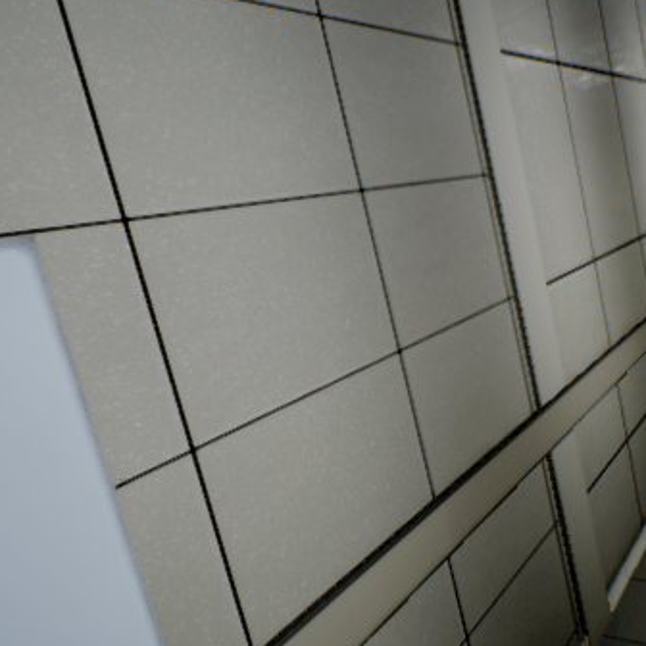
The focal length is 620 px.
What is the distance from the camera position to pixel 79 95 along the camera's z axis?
47.2 inches

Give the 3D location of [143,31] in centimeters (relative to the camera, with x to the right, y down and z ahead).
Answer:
(-38, -60, 133)

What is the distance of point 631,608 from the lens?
2885 millimetres

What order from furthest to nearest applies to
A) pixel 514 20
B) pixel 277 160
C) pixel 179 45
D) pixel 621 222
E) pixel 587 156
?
pixel 621 222 > pixel 587 156 > pixel 514 20 > pixel 277 160 > pixel 179 45

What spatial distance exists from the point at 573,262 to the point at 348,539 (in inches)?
82.3

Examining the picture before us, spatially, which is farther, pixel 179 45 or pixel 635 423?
pixel 635 423

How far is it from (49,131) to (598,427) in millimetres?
2860

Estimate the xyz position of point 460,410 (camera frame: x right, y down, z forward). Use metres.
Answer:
(0.47, 0.31, 2.10)

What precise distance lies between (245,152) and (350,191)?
399 mm

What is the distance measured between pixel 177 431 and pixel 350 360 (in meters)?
0.60

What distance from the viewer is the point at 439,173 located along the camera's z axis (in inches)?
86.6

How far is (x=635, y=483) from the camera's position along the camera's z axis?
3.43 meters

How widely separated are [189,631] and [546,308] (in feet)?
6.79

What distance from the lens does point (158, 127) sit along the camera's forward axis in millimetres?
1326

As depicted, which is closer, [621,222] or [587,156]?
[587,156]

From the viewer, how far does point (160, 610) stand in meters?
1.15

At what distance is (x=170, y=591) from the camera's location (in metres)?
1.17

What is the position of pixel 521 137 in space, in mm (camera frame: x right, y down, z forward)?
(862, -792, 2800)

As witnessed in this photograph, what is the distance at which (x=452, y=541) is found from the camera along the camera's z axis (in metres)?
1.88

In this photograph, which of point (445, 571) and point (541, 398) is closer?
point (445, 571)

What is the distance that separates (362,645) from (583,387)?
1821mm

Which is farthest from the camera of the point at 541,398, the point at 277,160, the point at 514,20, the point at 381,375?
the point at 514,20

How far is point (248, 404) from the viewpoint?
140 centimetres
